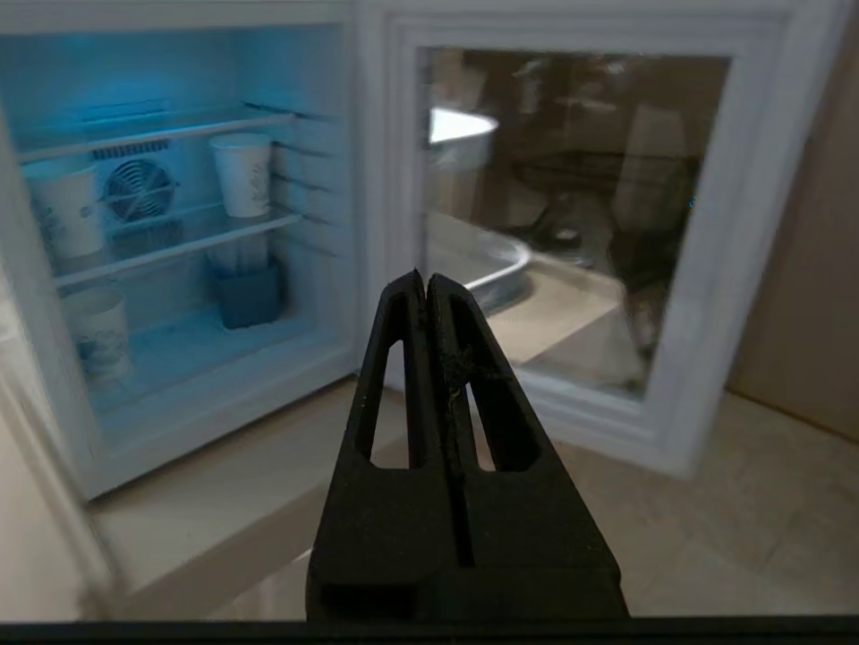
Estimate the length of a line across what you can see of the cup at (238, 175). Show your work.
Real size ≈ 5.9 cm
Edges: (217, 175), (268, 175)
Size in pixels = 268 - 217 = 51 px
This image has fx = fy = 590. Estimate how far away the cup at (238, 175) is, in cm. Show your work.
Distance from the camera = focal length · real size / size in pixels = 590 · 5.9 / 51 = 68.3 cm
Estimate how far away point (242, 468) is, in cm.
62.2
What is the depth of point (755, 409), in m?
2.263
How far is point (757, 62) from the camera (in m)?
0.414
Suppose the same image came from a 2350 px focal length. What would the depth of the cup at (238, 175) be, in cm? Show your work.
Distance from the camera = focal length · real size / size in pixels = 2350 · 5.9 / 51 = 271.9 cm
